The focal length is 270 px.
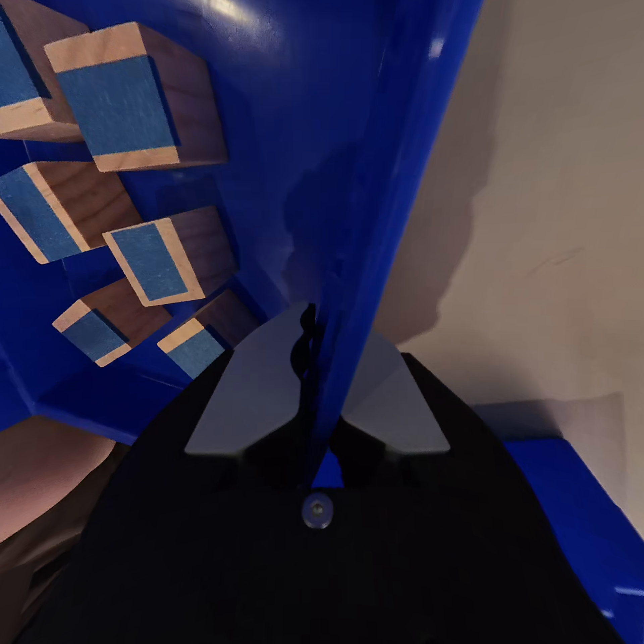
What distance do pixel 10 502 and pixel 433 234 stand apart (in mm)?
402

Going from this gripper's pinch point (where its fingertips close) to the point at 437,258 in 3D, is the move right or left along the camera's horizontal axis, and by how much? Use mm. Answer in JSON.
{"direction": "right", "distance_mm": 71}

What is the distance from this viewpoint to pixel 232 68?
4.41 inches

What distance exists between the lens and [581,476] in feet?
0.585

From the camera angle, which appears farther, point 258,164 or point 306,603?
point 258,164

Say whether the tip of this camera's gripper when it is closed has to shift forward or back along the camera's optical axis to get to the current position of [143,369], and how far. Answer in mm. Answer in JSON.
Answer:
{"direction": "forward", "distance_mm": 80}

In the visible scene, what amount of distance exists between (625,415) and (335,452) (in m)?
0.232

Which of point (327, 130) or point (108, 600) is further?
point (327, 130)

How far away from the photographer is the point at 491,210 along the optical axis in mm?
145

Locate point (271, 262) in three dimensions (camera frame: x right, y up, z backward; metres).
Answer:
(-0.028, 0.033, -0.151)

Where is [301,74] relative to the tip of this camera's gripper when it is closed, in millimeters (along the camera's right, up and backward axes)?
(-7, 94, 37)

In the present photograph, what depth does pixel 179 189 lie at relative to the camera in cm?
14.1

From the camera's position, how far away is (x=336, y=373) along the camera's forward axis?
0.230ft

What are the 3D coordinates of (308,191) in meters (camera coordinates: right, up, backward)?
(-0.006, 0.063, -0.130)

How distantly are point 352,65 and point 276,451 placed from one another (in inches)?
5.45

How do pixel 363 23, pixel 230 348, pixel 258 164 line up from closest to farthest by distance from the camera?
1. pixel 363 23
2. pixel 258 164
3. pixel 230 348

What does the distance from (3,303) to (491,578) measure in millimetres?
252

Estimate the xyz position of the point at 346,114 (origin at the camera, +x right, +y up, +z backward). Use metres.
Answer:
(0.010, 0.086, -0.112)

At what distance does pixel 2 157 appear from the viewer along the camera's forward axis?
13.9 centimetres

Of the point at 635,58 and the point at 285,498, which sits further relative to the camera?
the point at 635,58

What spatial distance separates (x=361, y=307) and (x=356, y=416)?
1.22 inches

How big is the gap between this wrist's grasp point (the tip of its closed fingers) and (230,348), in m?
0.054

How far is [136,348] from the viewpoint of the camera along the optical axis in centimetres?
21.6

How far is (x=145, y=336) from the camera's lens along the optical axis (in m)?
0.168

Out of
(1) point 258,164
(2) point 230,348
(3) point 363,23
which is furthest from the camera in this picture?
(2) point 230,348

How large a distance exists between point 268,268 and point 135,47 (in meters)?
0.093

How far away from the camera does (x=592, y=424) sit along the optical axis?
195 millimetres
